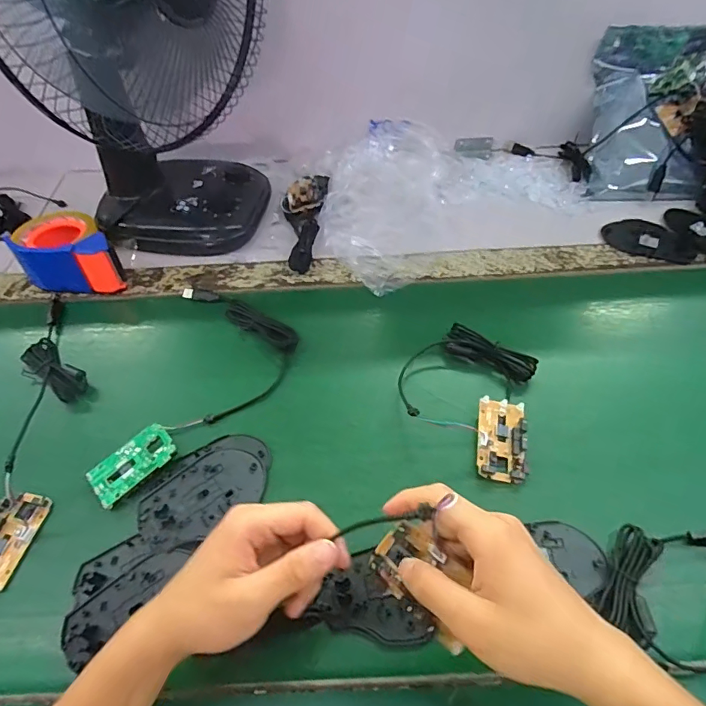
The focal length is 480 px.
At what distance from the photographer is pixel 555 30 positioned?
35.38 inches

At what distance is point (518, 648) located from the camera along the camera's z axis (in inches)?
10.34

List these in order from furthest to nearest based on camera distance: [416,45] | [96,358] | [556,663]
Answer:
[416,45] > [96,358] > [556,663]

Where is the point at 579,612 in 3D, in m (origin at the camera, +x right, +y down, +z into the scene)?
(0.126, 0.144, 0.265)

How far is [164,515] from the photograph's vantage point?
0.403 meters

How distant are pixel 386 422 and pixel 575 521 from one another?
0.189 m

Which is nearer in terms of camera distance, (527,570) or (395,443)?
(527,570)

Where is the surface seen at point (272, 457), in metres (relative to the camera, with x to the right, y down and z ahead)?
(-0.078, 0.102, 0.462)

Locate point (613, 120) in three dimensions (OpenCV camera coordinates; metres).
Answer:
(0.381, -0.340, 0.695)

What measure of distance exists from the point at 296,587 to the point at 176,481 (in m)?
0.187

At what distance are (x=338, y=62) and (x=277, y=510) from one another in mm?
752

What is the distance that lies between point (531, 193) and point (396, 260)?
250 millimetres

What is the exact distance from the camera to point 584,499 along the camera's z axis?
1.399 ft

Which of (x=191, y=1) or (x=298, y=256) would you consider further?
(x=298, y=256)

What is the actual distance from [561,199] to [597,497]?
443mm

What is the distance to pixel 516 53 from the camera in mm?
907

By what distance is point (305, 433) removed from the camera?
1.569 feet

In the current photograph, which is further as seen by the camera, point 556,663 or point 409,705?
point 409,705

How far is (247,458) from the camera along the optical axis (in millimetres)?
454

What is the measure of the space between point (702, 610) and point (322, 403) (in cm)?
36.2

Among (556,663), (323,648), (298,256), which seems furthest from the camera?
(298,256)

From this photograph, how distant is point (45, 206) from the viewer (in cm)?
73.9

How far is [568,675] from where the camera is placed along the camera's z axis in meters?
0.255
